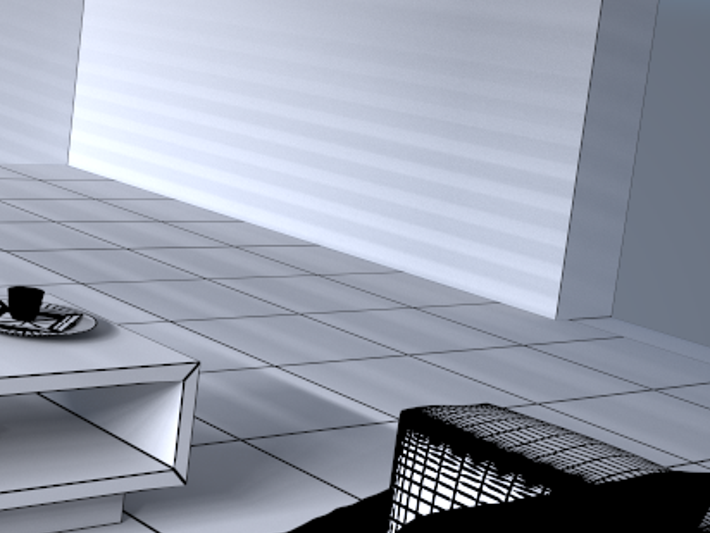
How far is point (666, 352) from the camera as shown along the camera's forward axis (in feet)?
19.6

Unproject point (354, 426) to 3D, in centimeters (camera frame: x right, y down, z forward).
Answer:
(0, 46, 439)

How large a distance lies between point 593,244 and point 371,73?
1.42 metres

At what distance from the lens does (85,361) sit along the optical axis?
3.20 m

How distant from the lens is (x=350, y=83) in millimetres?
7232

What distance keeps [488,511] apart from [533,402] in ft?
10.4

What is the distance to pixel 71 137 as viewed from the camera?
9111mm

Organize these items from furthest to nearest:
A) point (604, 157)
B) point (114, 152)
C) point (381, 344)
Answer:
point (114, 152) → point (604, 157) → point (381, 344)

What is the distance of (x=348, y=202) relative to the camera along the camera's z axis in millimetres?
7263

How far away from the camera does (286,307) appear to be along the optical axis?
19.3 ft

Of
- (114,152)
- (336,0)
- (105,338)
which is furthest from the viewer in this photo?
(114,152)

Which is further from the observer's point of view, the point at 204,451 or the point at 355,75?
the point at 355,75

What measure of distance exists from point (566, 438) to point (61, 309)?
1.48 m

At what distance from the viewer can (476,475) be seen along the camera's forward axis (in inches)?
95.3

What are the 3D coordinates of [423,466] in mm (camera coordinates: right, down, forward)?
(110, 325, 2510)

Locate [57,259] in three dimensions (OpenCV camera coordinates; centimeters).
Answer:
(-123, -3, 623)

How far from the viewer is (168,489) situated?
12.0 feet

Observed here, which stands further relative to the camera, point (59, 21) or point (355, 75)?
point (59, 21)

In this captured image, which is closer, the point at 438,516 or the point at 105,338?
the point at 438,516

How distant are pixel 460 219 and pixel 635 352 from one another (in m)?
1.15

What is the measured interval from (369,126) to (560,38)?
1.20 metres

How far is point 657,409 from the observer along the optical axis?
5.07m

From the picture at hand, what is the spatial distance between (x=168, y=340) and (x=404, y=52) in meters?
2.38
